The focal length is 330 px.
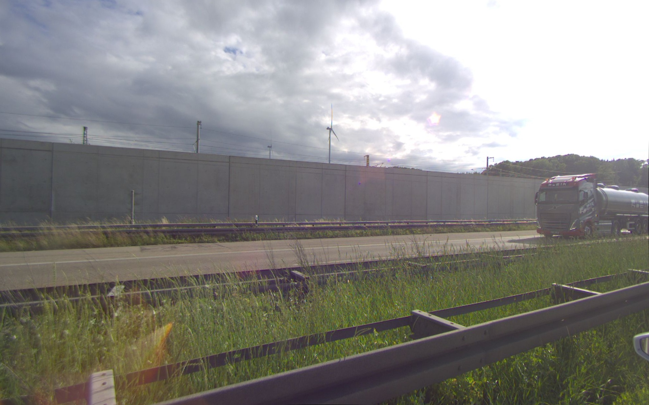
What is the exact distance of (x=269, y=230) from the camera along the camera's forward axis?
63.8ft

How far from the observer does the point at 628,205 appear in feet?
80.0

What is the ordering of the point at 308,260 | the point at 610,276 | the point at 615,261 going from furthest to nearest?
the point at 308,260 → the point at 615,261 → the point at 610,276

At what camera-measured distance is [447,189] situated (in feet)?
117

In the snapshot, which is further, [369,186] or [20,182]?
[369,186]

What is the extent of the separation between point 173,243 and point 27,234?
568cm

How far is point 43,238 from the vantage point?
46.0ft

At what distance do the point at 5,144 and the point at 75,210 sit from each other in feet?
15.2

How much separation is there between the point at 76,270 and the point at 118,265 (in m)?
0.92

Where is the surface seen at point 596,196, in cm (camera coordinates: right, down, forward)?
(1724, -54, 2131)

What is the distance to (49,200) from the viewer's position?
18.9 metres

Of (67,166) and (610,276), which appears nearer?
(610,276)

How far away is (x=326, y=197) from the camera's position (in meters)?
28.2

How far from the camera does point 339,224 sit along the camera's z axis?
856 inches

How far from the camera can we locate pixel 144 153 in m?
21.4

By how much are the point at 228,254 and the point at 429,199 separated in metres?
27.3

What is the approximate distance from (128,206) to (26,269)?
9276 millimetres

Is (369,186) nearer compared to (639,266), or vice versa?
(639,266)

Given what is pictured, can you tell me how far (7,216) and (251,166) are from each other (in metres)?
13.9

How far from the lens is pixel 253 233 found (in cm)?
1850

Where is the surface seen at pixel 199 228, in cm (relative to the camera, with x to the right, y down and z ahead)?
(-667, 120, 1739)

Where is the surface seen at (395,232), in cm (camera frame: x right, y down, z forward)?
(466, 182, 2267)

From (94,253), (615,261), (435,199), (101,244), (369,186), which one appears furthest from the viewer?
(435,199)
